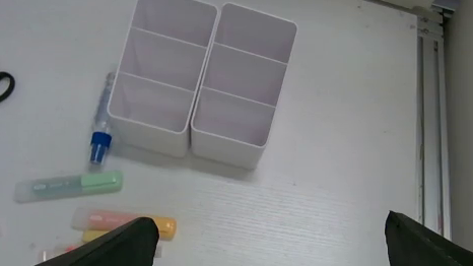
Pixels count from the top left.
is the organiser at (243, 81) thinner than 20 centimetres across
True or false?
true
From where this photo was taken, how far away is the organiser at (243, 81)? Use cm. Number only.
52.4
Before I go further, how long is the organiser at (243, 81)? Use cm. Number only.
19.0
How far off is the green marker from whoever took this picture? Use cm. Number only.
47.8
